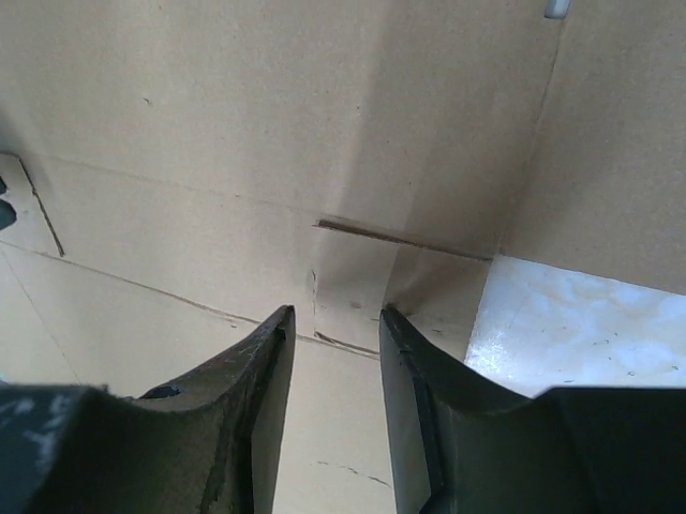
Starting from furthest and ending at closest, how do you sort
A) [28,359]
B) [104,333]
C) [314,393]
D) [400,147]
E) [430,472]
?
[28,359] → [104,333] → [314,393] → [400,147] → [430,472]

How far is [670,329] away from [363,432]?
0.135 meters

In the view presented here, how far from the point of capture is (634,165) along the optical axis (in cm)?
9.7

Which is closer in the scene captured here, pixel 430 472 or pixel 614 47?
pixel 430 472

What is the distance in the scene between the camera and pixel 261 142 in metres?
0.131

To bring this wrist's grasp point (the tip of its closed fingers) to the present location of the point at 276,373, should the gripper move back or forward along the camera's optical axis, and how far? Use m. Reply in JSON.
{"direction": "back", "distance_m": 0.044}

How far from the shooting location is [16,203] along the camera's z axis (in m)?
0.203

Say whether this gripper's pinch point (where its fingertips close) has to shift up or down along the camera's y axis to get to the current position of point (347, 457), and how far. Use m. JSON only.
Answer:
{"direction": "down", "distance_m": 0.085}

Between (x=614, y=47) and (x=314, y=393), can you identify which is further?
(x=314, y=393)

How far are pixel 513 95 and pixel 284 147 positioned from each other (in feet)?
0.217

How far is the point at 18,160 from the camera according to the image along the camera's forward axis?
0.182 metres

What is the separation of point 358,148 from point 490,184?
3.8cm

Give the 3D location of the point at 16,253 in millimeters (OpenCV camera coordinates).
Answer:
(-183, -4, 233)

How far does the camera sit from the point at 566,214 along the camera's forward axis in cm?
10.9

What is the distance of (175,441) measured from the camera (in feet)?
0.158

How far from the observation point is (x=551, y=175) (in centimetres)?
10.5

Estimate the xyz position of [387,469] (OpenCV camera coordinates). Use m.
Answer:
(0.023, 0.108, 0.215)

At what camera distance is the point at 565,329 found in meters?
0.129

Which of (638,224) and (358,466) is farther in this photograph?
(358,466)

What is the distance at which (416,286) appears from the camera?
140 mm

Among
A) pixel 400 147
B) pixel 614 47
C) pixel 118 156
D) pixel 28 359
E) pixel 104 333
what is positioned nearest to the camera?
pixel 614 47

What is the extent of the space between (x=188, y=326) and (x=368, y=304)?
0.337ft

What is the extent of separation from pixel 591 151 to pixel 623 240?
0.086ft

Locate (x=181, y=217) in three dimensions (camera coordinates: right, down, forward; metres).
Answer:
(-0.063, -0.017, 0.164)

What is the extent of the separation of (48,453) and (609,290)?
0.129 meters

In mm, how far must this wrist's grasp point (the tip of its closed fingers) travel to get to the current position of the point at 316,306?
17

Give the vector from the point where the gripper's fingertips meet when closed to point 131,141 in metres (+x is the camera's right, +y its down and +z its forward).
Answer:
(-0.073, -0.063, 0.003)
